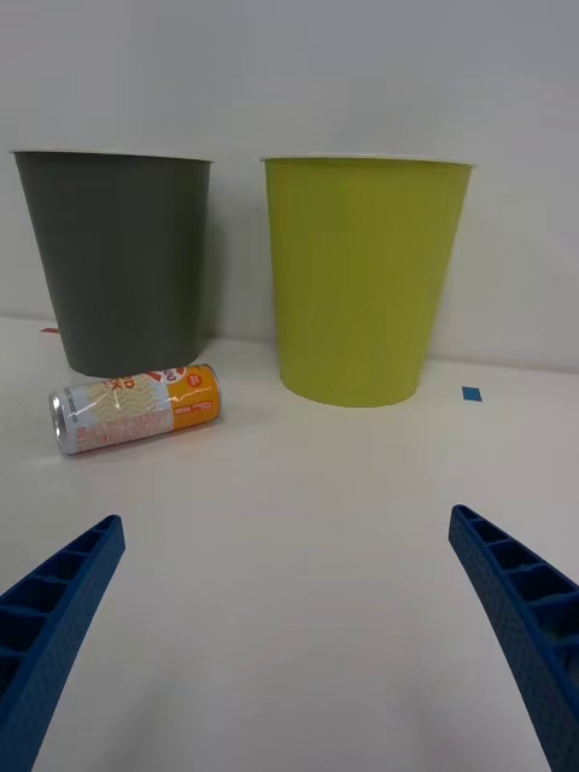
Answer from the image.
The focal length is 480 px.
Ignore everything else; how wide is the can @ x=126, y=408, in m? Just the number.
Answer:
0.051
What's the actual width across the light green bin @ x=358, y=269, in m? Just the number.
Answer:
0.165
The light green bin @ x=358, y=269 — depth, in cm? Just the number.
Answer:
41.5
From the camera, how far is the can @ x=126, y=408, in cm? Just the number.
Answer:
37.7
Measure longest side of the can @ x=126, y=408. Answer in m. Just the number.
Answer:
0.135
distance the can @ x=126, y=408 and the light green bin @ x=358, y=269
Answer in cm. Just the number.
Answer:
22.9
